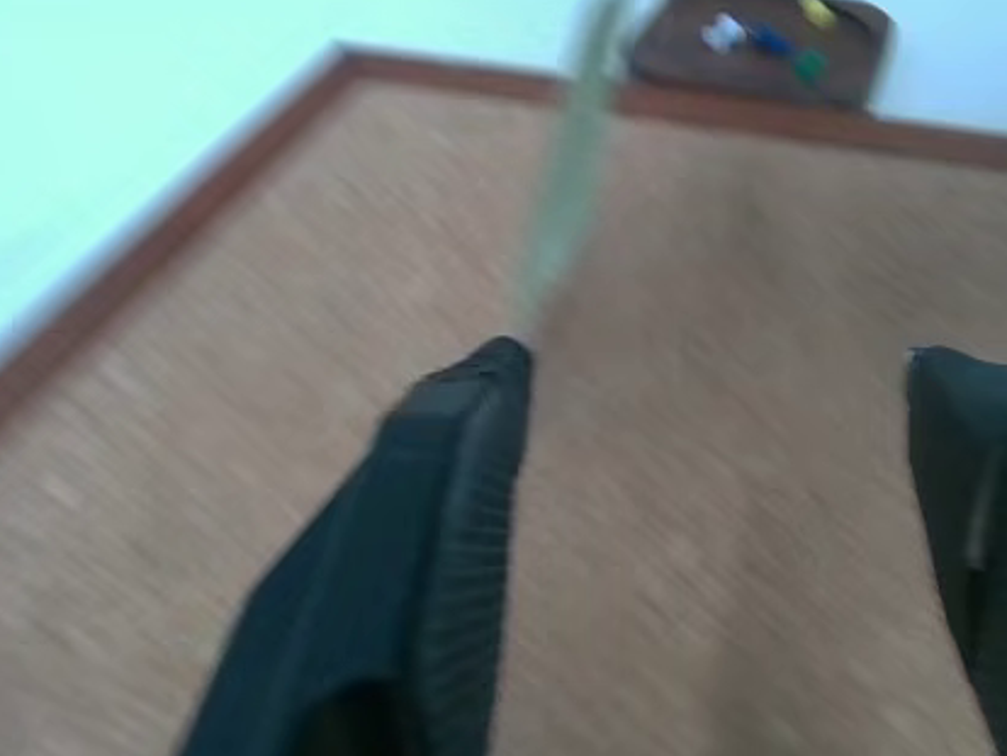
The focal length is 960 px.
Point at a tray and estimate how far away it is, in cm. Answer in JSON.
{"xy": [660, 47], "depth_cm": 33.8}
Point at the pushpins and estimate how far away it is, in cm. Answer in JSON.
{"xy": [769, 40], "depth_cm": 34.2}
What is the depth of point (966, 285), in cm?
23.8
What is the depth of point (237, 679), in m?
0.061
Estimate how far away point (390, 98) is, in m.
0.306
